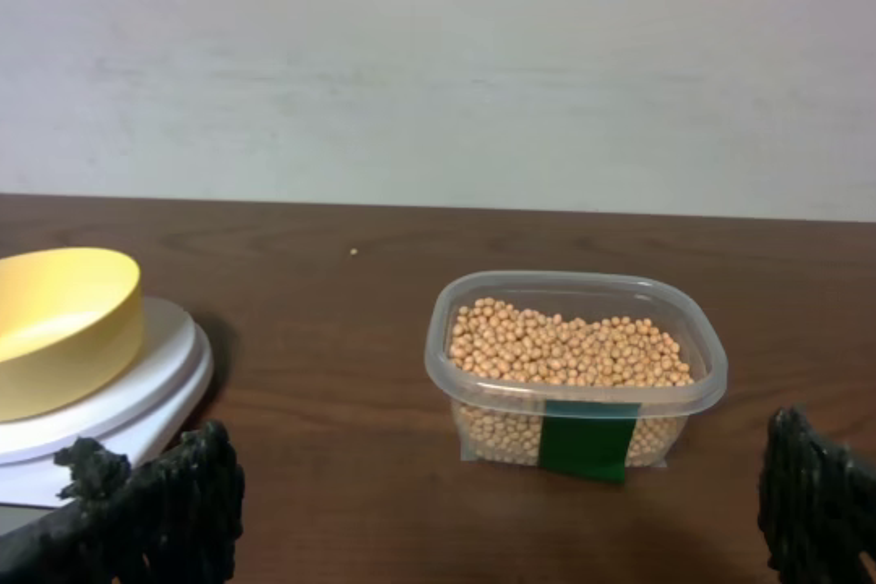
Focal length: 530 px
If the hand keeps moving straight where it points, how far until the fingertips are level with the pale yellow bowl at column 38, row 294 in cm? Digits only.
21.7

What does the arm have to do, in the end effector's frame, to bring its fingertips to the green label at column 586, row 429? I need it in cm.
4.8 to the right, 10.3 down and 14.1 forward

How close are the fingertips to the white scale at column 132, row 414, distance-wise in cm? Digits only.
27.7

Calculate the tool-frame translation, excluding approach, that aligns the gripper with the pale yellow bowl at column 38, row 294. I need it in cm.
28.0 to the left and 6.5 down

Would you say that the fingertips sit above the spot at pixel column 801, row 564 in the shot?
yes

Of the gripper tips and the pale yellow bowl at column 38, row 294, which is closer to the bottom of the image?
the gripper tips

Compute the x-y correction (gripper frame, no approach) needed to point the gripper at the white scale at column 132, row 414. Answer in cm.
19.8 to the left and 11.1 down

